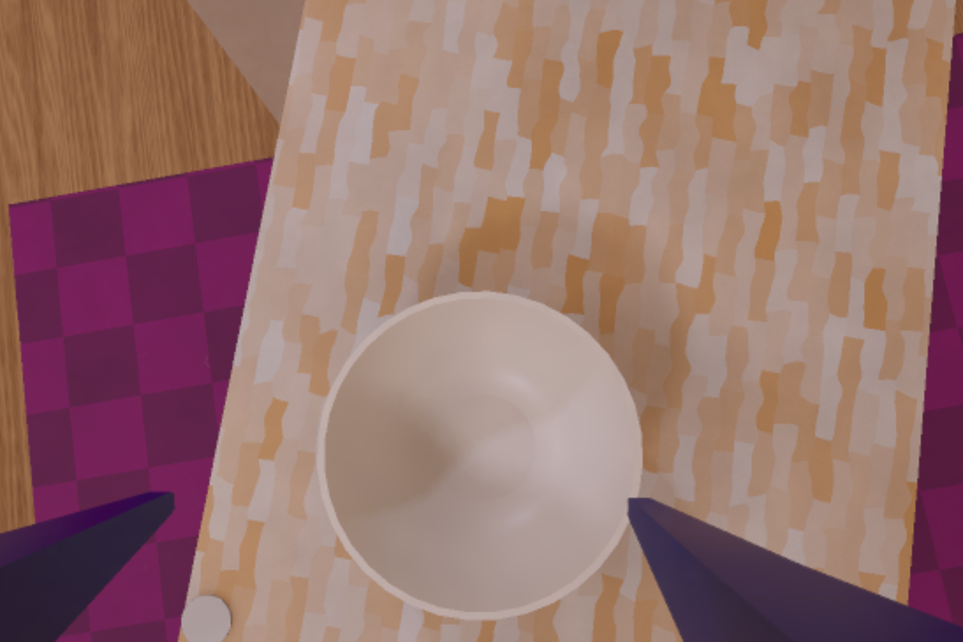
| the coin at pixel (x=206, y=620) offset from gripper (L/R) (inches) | left: 5 |
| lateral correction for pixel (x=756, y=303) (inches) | right: 6 |
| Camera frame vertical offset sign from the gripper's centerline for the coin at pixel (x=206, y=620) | down |
